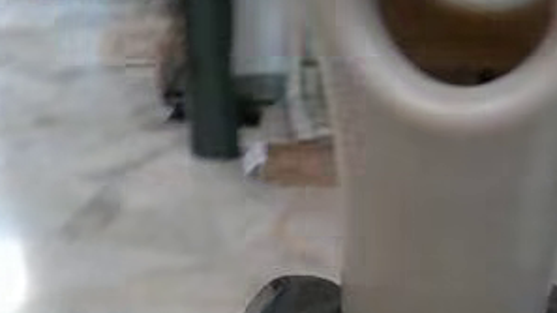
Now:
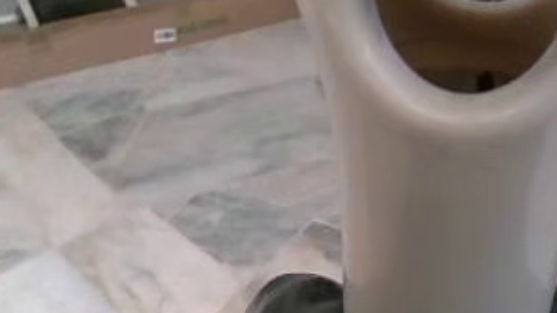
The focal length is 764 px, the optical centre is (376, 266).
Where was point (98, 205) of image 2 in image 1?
hidden
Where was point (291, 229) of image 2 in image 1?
out of view
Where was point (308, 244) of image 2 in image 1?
out of view
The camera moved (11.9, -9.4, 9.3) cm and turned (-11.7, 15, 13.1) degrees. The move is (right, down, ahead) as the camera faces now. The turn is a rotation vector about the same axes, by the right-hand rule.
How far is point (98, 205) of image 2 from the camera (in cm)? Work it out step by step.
In image 1: hidden, so can't triangulate
Depth by eye: about 127.7 cm
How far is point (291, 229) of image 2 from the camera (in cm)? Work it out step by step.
In image 1: out of view, so can't triangulate
Depth by eye: about 124.5 cm
